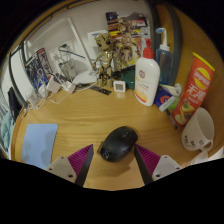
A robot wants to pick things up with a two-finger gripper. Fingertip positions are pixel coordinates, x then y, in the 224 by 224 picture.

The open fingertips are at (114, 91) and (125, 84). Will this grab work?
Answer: No

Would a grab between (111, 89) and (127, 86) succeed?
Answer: Yes

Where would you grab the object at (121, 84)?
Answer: [[112, 87], [127, 88]]

